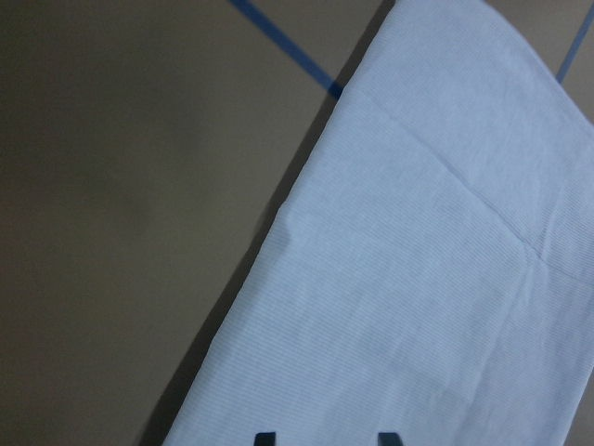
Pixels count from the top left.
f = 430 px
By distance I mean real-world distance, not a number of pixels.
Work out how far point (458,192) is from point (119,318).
About 26.1 centimeters.
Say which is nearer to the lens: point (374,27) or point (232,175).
Point (232,175).
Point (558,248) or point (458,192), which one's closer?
Point (458,192).
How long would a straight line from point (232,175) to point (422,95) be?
About 15.9 centimeters.
